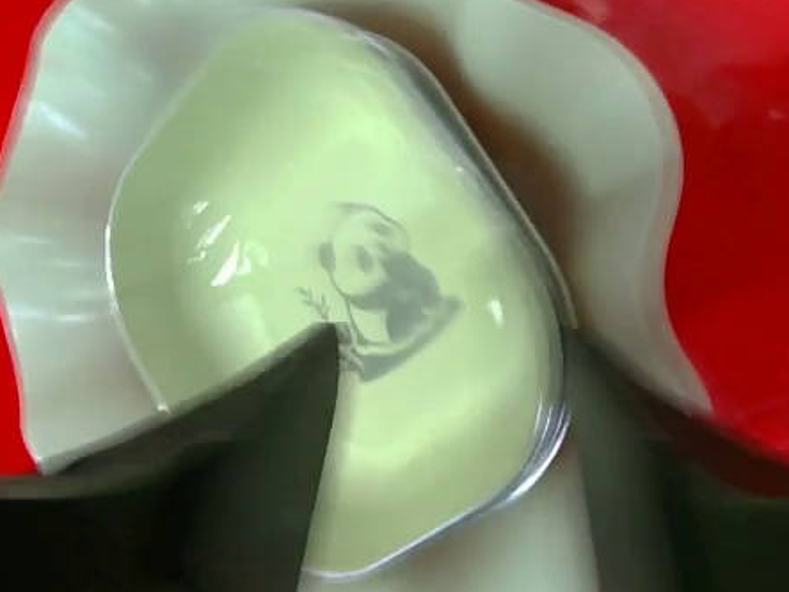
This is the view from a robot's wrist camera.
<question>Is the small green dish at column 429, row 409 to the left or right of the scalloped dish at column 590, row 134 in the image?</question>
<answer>Left.</answer>
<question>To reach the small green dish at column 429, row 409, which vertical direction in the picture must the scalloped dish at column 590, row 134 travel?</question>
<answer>Down.</answer>
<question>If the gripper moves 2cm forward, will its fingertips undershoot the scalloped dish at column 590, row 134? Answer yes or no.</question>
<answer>Yes.</answer>
